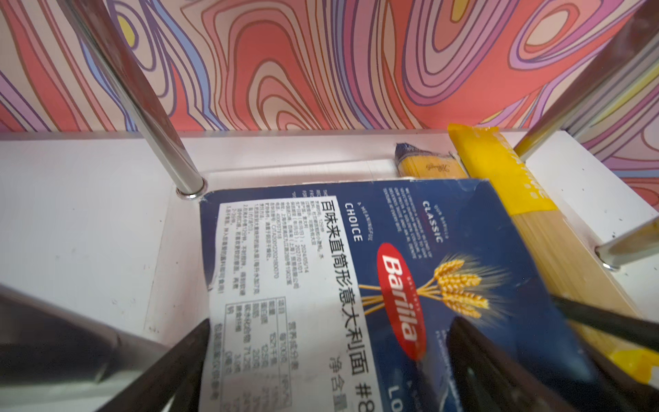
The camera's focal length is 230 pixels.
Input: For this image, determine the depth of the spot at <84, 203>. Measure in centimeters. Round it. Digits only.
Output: 29
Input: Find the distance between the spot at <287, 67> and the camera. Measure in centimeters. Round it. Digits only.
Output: 38
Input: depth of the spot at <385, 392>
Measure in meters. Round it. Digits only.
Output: 0.09
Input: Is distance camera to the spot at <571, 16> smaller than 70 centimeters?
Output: Yes
